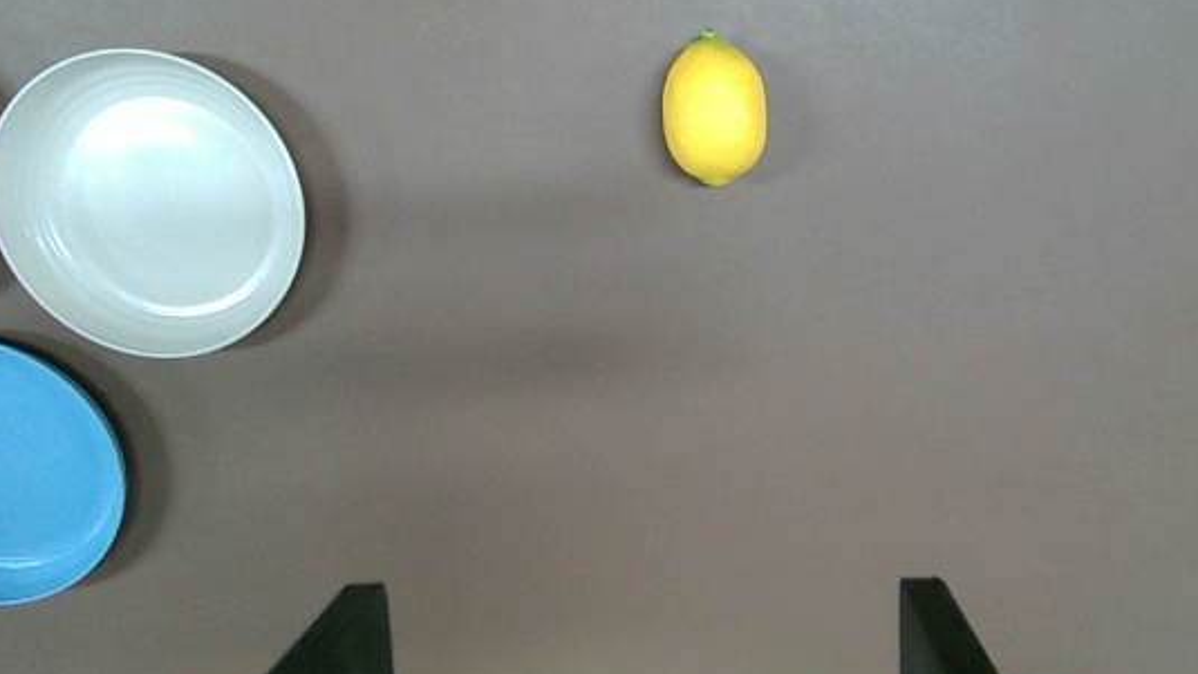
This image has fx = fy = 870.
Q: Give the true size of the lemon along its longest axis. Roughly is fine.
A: about 90 millimetres
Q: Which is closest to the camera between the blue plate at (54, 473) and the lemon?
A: the lemon
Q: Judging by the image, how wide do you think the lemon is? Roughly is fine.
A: about 59 millimetres
